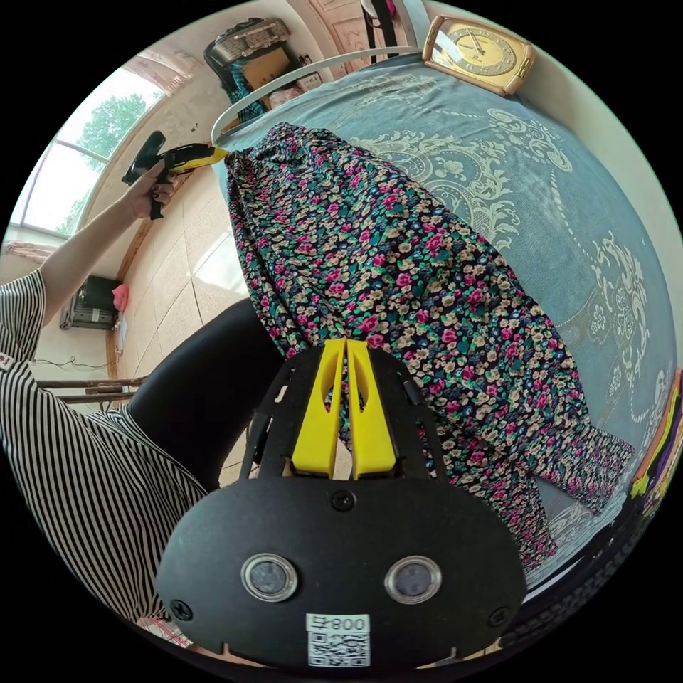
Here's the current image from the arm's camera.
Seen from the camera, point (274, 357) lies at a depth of 11 inches.
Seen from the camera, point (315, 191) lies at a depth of 10 inches.
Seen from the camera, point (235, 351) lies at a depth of 10 inches.
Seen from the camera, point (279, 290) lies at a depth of 10 inches.
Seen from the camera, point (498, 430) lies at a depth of 8 inches.
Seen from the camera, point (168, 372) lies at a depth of 9 inches.
